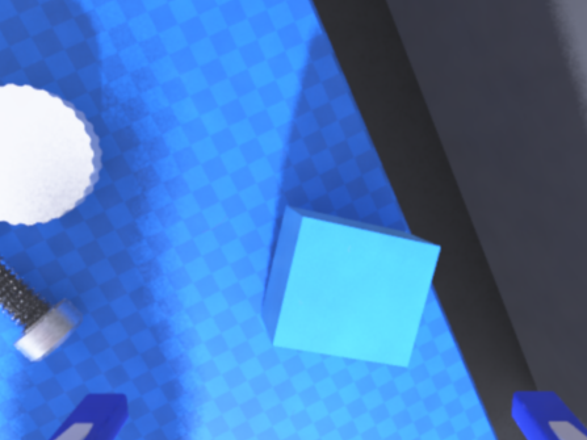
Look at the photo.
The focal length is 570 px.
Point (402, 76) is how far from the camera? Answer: 877 millimetres
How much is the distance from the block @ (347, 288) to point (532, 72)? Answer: 485 millimetres
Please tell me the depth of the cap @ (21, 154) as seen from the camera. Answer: 203 millimetres
